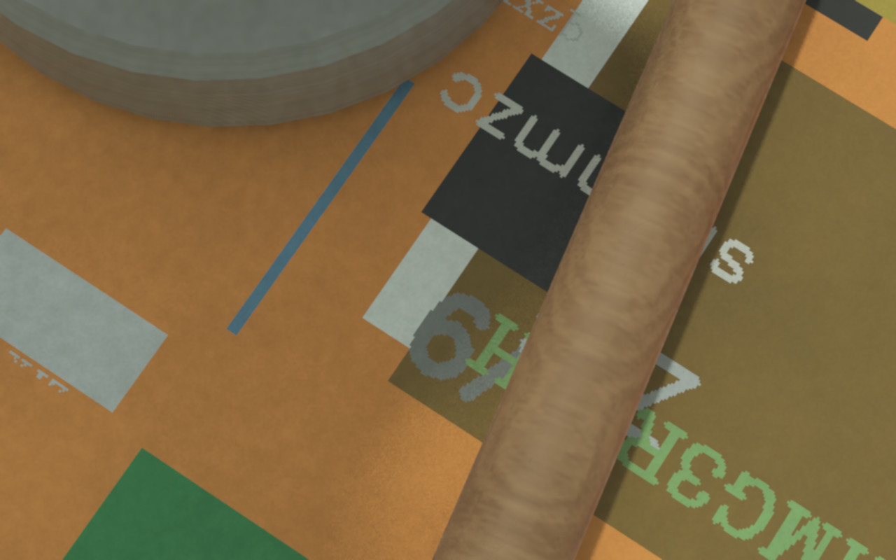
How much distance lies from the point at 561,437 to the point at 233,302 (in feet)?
0.253

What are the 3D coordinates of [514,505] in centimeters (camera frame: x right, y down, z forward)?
(1.2, 4.2, 38.5)

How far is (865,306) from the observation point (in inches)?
16.61

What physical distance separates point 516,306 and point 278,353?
49mm

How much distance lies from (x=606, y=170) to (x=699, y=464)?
6.2cm

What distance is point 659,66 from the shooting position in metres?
0.413

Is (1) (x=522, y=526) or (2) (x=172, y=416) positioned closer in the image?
(1) (x=522, y=526)

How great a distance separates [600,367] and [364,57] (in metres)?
0.077

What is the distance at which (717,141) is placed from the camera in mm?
406

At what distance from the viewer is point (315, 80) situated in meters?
0.409

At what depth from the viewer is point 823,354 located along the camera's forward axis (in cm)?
41.9

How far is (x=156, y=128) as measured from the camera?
43.2 cm

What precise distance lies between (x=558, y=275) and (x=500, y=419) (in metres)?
0.031

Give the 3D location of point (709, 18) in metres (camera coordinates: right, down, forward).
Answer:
(0.052, -0.052, 0.412)

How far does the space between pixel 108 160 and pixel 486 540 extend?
11.6 cm

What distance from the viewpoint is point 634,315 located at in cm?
39.6

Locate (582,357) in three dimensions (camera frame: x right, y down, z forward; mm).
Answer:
(26, 15, 393)

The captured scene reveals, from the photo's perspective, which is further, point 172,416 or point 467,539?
point 172,416

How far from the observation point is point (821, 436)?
41.5cm

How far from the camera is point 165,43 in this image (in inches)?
15.72
